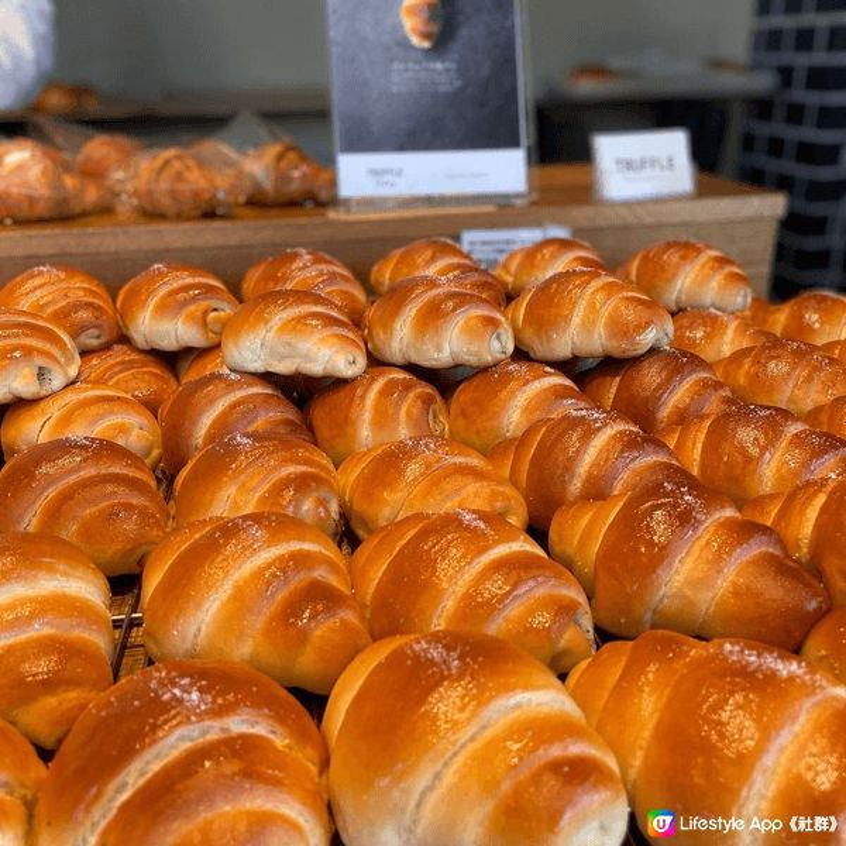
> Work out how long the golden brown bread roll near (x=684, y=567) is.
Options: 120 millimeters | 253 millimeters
120 millimeters
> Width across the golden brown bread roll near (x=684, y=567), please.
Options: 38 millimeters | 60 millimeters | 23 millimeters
60 millimeters
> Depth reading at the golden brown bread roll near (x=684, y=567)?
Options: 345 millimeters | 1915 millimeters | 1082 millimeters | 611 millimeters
611 millimeters
